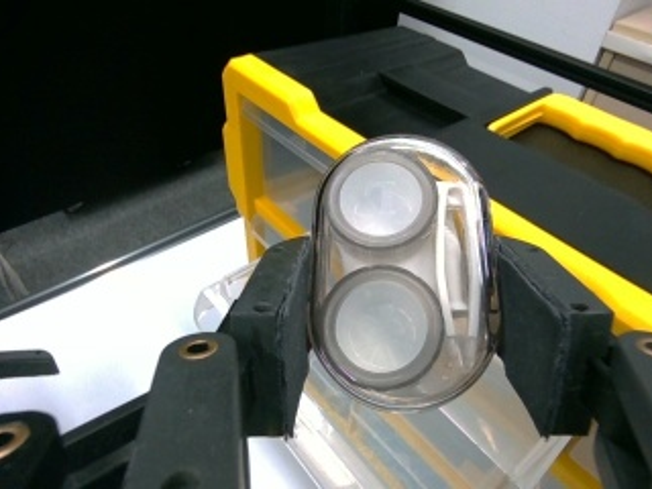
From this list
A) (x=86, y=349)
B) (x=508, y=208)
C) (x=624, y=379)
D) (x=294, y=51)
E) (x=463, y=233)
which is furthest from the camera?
(x=86, y=349)

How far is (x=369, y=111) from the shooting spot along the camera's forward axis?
239 millimetres

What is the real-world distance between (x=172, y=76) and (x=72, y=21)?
302 millimetres

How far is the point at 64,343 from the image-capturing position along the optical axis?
0.483m

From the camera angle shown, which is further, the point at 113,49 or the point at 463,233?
the point at 113,49

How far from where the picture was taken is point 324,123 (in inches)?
8.83

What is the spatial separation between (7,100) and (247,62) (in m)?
1.193

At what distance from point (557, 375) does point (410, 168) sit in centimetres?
4.3

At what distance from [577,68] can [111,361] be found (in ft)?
3.316

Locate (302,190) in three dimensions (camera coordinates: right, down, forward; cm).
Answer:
(-1.4, -3.3, 27.7)

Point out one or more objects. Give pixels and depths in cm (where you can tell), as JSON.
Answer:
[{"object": "drawer", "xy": [223, 294]}, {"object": "case", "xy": [402, 269], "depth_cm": 7.9}]

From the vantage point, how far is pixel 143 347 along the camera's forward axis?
48.3 cm

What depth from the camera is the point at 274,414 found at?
7.3 cm

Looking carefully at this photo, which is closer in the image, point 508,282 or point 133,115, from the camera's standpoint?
point 508,282

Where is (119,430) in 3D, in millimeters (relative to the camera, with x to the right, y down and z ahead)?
(-29, 26, 65)

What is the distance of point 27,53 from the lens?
1.125 meters

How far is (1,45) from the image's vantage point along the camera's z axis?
3.558 ft

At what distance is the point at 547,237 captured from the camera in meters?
0.157
